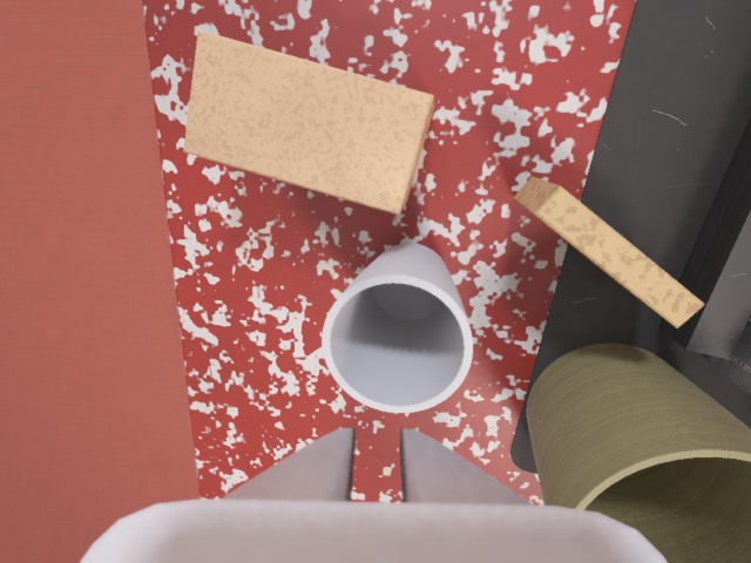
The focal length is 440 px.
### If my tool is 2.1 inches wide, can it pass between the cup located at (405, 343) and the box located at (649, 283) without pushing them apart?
nope

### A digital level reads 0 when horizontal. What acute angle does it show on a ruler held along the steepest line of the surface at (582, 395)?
approximately 87 deg

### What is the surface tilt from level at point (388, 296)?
approximately 0 deg

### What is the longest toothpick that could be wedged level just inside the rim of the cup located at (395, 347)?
approximately 1.8 inches

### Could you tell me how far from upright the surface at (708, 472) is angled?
approximately 4 deg

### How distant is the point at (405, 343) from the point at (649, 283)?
approximately 3.8 inches

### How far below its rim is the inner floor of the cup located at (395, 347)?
approximately 2.7 inches

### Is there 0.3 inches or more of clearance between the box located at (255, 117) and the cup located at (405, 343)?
yep

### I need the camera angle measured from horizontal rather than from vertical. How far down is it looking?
approximately 71 deg

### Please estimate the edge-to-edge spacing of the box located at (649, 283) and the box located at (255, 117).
approximately 1.8 inches

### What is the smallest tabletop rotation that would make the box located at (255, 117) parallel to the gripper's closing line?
approximately 14 deg

